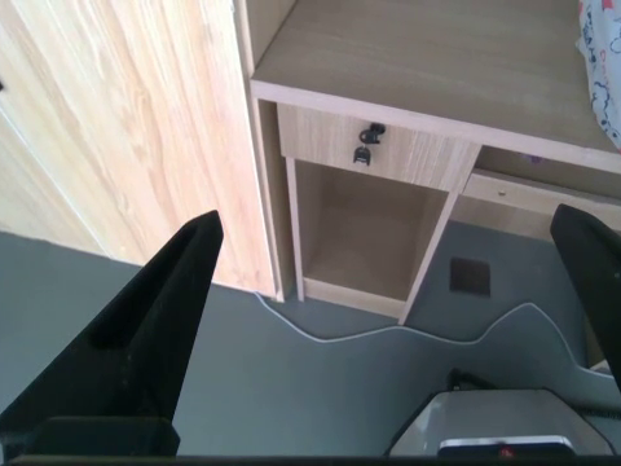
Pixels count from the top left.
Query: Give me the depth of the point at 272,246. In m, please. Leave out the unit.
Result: 0.902
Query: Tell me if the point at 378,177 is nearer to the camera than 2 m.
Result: yes
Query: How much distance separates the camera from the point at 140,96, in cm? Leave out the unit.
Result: 64.2
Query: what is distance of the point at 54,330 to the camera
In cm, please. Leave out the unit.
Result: 111.3
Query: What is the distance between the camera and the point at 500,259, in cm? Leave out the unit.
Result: 121.8
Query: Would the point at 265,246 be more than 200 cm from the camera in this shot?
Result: no
